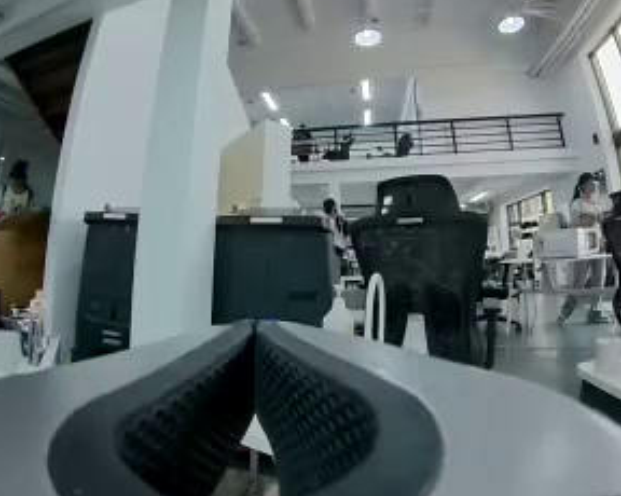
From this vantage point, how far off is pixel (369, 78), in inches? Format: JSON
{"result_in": 244.3}
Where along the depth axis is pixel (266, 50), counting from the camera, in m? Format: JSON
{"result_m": 6.147}
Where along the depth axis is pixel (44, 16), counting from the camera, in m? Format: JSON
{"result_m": 1.392}
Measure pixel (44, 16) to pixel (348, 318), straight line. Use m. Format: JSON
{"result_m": 2.636}
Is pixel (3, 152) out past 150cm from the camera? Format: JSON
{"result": true}
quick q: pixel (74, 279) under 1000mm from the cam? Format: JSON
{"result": false}
